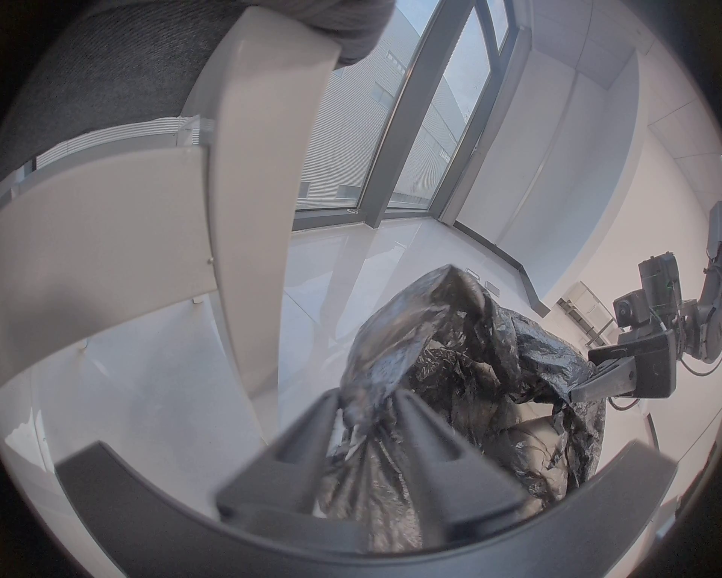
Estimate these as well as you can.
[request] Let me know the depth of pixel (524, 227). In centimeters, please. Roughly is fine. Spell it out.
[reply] one hundred eighty-three centimetres
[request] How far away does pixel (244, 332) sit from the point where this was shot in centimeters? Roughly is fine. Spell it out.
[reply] seven centimetres
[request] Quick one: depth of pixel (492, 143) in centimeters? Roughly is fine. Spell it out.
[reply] one hundred sixty-six centimetres
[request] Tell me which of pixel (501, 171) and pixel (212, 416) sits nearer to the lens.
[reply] pixel (212, 416)
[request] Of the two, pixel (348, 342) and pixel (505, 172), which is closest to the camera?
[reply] pixel (348, 342)
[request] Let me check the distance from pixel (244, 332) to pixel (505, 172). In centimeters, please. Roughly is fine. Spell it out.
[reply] two hundred seventy-eight centimetres
